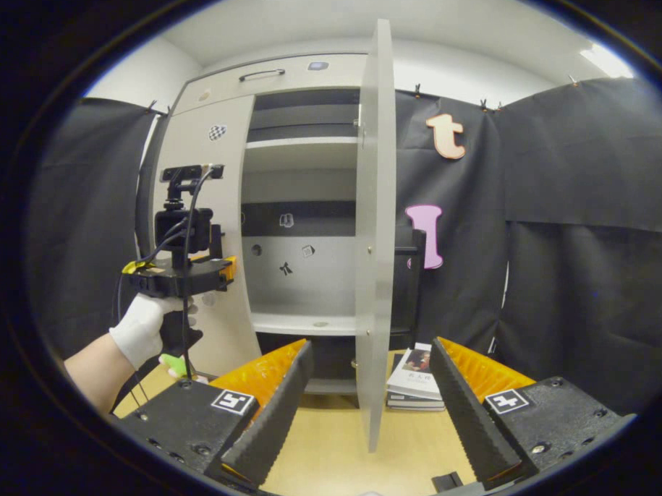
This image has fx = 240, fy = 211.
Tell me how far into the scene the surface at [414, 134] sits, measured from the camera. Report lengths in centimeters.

92.3

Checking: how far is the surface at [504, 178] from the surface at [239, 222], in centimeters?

117.7

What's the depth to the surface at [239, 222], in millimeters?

445

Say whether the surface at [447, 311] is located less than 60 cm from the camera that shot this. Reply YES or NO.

NO.

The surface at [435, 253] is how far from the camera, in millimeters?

949

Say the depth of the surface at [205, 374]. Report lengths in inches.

21.0

